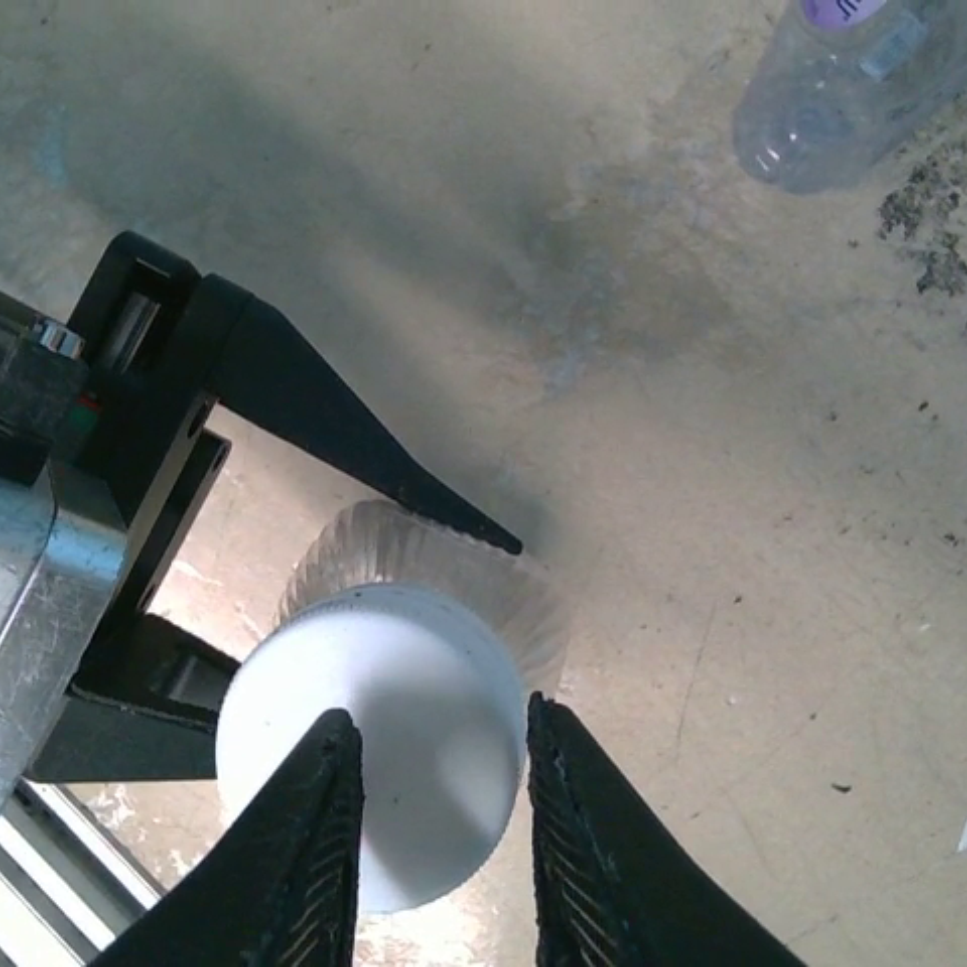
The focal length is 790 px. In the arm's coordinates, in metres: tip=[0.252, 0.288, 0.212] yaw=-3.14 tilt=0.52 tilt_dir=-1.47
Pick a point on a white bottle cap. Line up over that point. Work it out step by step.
White bottle cap: at (397, 756)
Where the gripper would land: (447, 748)
Gap right in the image ≈ -0.006 m
Gap up in the image ≈ -0.002 m
Image right, in the arm's axes = (cos(yaw), sin(yaw)) = (cos(-3.14), sin(-3.14)) = (-1.000, -0.002)
Image up, in the arm's axes = (-sin(yaw), cos(yaw)) = (0.002, -1.000)
Move = gap right × image right + gap up × image up = -0.006 × (-1.000, -0.002) + (-0.002) × (0.002, -1.000) = (0.006, 0.002) m
New position = tip + move = (0.252, 0.288) + (0.006, 0.002) = (0.258, 0.290) m
Distance to move = √(0.006² + 0.002²) = 0.006 m
Lined up to begin with (within 0.02 m)? 0.006 < 0.02, so yes
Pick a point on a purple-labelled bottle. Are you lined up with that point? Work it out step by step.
Purple-labelled bottle: at (859, 83)
Where the gripper would land: (447, 748)
Gap right in the image ≈ 0.142 m
Gap up in the image ≈ 0.185 m
Image right, in the arm's axes = (cos(yaw), sin(yaw)) = (cos(-3.14), sin(-3.14)) = (-1.000, -0.002)
Image up, in the arm's axes = (-sin(yaw), cos(yaw)) = (0.002, -1.000)
Move = gap right × image right + gap up × image up = 0.142 × (-1.000, -0.002) + 0.185 × (0.002, -1.000) = (-0.142, -0.185) m
New position = tip + move = (0.252, 0.288) + (-0.142, -0.185) = (0.110, 0.103) m
Distance to move = √((-0.142)² + (-0.185)²) = 0.233 m
Lined up (within 0.02 m)? 0.233 ≥ 0.02, so no
